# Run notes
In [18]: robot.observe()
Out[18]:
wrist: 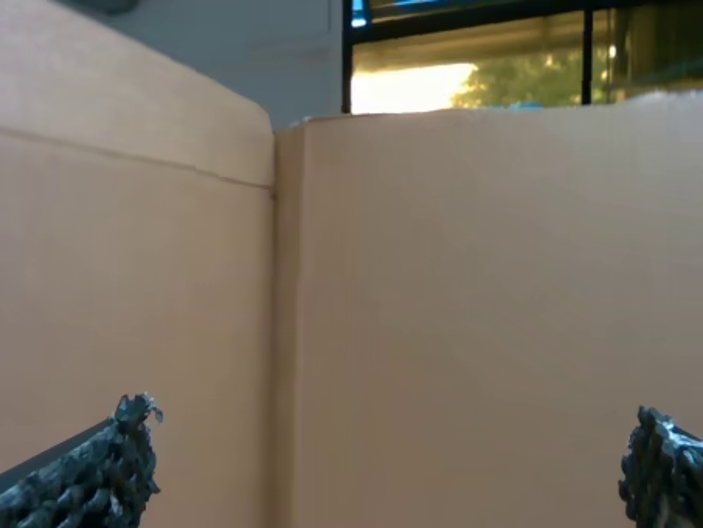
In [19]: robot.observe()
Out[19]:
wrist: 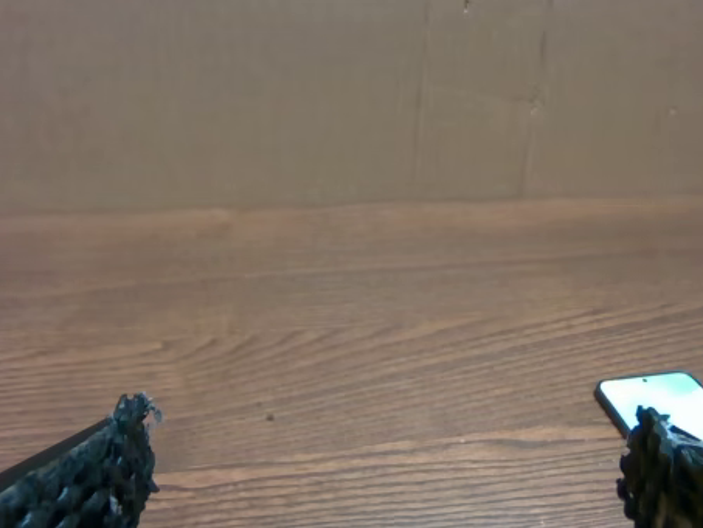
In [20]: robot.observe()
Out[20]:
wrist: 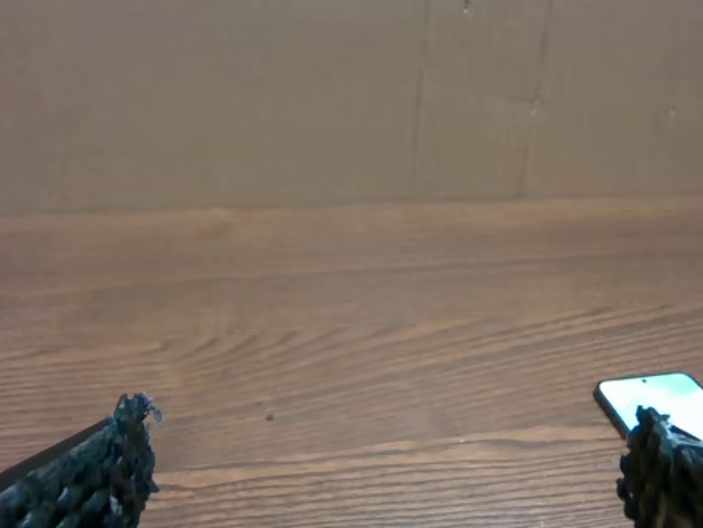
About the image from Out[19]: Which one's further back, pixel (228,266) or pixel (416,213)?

pixel (416,213)

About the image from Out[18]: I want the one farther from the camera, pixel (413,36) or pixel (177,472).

pixel (413,36)

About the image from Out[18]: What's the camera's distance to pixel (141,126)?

roughly 62.3 cm

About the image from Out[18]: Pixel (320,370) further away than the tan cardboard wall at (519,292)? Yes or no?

yes

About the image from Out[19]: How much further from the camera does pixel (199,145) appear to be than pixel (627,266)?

roughly 9.1 cm

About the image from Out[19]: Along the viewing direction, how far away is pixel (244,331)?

roughly 41.0 cm

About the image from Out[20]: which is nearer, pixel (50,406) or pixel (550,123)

pixel (50,406)

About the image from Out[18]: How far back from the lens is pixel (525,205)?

roughly 66.6 cm

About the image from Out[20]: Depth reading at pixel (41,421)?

roughly 33.1 cm

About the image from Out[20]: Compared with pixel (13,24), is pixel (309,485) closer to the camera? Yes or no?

yes

